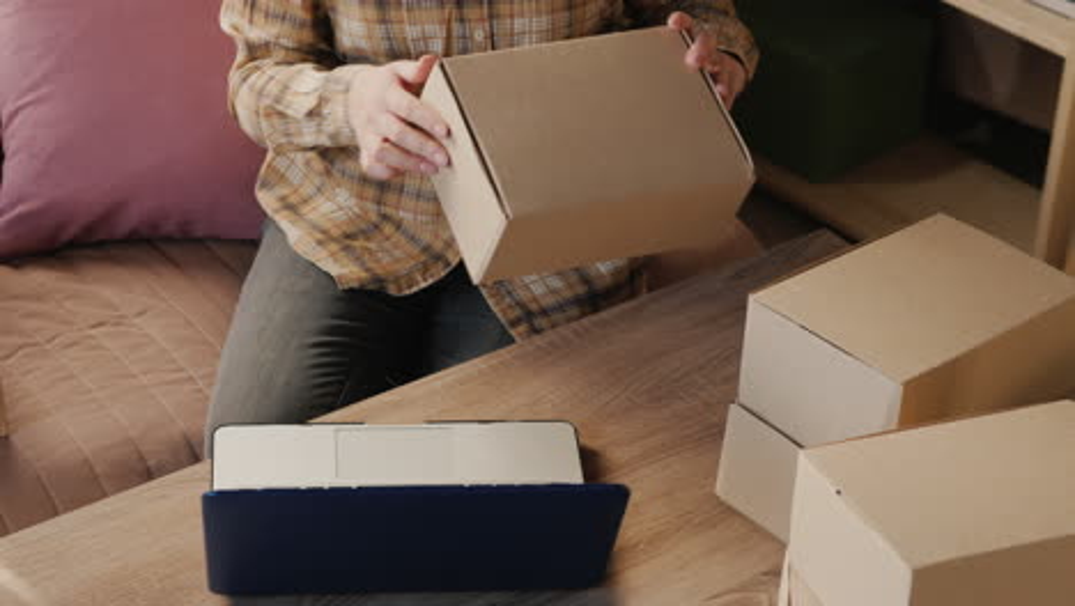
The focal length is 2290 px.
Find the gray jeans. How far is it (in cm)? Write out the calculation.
Location: (336, 338)
Endpoints: (221, 356), (495, 315)
Size in the image = √((495 - 221)² + (356 - 315)²) = 277 px
Real size ≈ 26.5 cm
Distance from the camera = focal length × real size / size in the image = 2290 × 26.5 / 277 = 219.1 cm
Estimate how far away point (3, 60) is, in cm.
241.6
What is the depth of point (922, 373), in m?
1.710
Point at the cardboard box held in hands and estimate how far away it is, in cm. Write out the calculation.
Location: (584, 152)
Endpoints: (432, 180), (745, 145)
Size in the image = √((745 - 432)² + (180 - 145)²) = 315 px
Real size ≈ 25.5 cm
Distance from the camera = focal length × real size / size in the image = 2290 × 25.5 / 315 = 185.4 cm
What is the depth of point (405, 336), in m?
2.248
